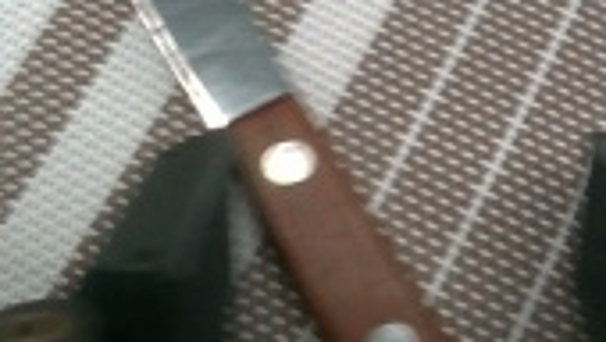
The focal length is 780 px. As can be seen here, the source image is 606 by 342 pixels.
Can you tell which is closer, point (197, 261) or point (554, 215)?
point (197, 261)

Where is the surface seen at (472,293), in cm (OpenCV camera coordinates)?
(2.4, 1.7, 10.8)

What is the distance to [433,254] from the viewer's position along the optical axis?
4.30 inches

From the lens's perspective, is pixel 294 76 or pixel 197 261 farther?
pixel 294 76

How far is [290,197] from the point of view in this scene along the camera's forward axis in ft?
0.284

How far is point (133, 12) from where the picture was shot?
0.120m

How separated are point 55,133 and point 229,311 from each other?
3.8 cm

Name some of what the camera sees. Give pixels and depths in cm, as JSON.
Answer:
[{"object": "knife", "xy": [297, 204], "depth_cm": 8.6}]

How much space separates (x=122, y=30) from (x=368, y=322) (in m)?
0.063

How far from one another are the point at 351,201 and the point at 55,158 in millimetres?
50

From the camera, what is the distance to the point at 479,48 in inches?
4.58

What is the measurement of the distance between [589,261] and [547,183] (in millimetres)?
19

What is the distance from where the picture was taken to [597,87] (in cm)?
11.4

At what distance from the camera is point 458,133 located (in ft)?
0.371

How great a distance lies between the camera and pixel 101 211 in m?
0.113

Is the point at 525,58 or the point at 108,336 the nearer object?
the point at 108,336

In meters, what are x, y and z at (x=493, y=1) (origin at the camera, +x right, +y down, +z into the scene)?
(0.030, -0.026, 0.118)

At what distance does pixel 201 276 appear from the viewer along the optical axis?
7.5cm
